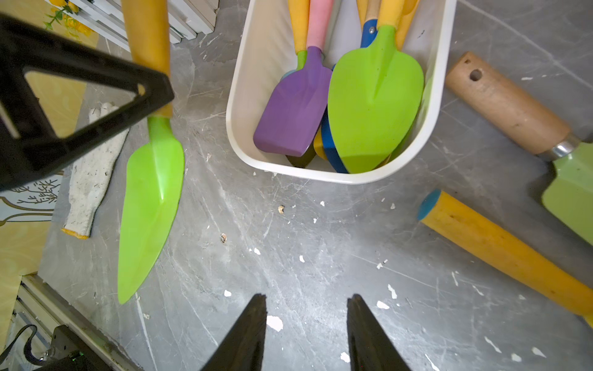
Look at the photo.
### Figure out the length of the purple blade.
10.0 centimeters

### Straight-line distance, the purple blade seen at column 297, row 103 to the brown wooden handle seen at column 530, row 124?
16.9 centimeters

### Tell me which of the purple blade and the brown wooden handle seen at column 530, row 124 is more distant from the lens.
The purple blade

